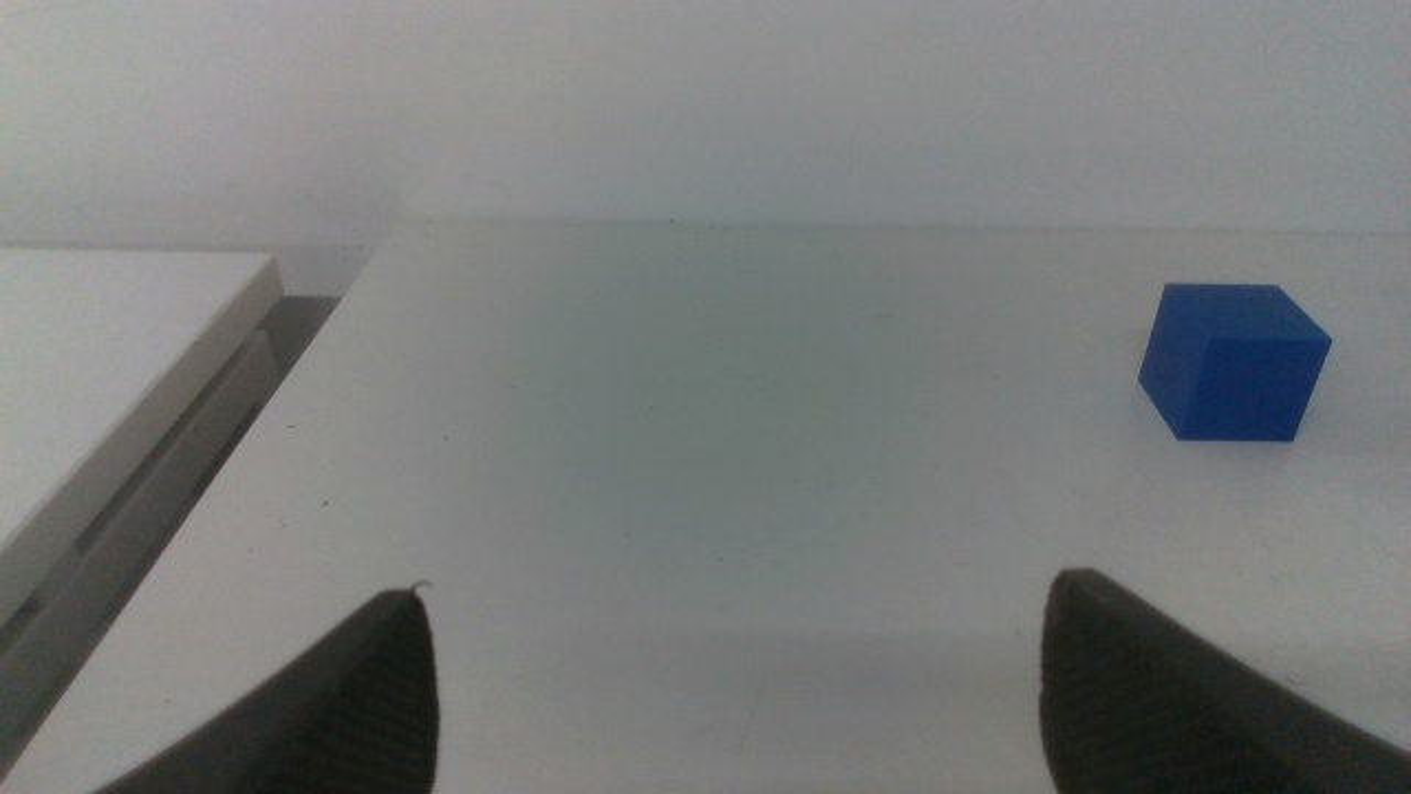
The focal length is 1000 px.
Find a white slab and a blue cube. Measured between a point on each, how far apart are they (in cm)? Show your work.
White slab: at (111, 378), depth: about 45.6 cm
Blue cube: at (1231, 362), depth: about 40.6 cm
Gap in the image plane: about 48.2 cm
Depth gap = 45.6 - 40.6 = 5.0 cm
Total distance = sqrt(gap in the image plane^2 + depth gap^2) = sqrt(48.2^2 + 5.0^2) = 48.5 cm
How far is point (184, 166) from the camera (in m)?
0.596
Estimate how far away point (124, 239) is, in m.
0.621
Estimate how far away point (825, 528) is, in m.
0.376
